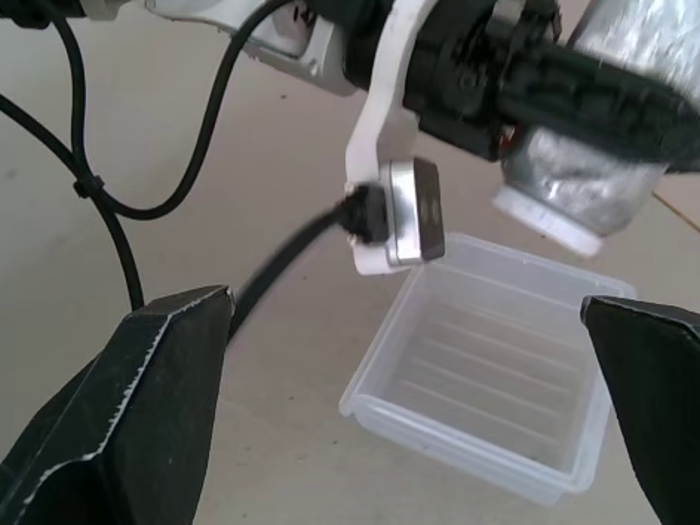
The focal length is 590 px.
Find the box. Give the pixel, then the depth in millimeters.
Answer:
(488, 365), 289 millimeters

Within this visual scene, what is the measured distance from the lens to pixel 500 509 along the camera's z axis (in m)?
0.253

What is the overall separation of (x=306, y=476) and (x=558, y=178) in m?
0.171

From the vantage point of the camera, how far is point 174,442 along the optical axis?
0.075m

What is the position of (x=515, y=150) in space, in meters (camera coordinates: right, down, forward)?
(0.057, -0.038, 0.198)

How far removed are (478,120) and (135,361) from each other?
0.501 feet

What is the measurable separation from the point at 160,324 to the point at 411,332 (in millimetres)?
240

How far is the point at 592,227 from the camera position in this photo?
0.636 ft

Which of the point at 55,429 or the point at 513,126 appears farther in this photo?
the point at 513,126

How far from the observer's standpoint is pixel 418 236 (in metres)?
0.193

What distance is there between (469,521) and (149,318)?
21.6 centimetres

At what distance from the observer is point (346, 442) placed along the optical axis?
0.903ft

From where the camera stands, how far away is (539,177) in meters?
0.194

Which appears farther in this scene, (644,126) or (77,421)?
(644,126)

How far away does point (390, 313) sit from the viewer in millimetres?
301

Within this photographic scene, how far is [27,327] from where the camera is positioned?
0.329m

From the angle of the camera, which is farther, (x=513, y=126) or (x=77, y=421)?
(x=513, y=126)

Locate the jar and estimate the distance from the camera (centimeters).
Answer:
(675, 12), 17.5 centimeters

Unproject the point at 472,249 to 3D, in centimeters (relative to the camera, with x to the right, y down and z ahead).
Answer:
(6.6, -0.7, 31.3)
